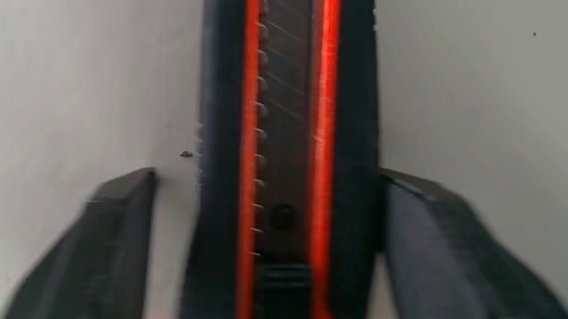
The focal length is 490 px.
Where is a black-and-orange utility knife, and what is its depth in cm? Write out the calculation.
Position in the image: (287, 230)
Endpoints: (200, 140), (377, 156)
Size in the image = √((377 - 200)² + (156 - 140)²) = 178 px
Real size ≈ 3.2 cm
Distance from the camera = focal length × real size / size in the image = 490 × 3.2 / 178 = 8.8 cm
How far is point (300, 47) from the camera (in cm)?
8.9
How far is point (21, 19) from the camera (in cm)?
10.1
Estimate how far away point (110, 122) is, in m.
0.103
